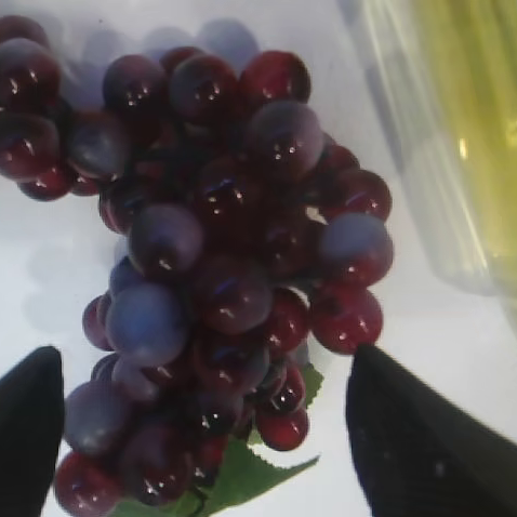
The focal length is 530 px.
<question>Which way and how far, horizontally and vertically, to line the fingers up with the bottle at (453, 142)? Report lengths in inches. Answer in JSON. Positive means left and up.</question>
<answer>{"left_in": -3.1, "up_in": 1.6}</answer>
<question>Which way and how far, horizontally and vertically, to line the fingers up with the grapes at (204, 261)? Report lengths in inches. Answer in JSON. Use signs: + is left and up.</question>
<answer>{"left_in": 0.0, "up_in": 1.0}</answer>
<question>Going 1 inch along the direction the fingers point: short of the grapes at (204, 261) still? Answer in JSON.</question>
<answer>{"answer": false}</answer>
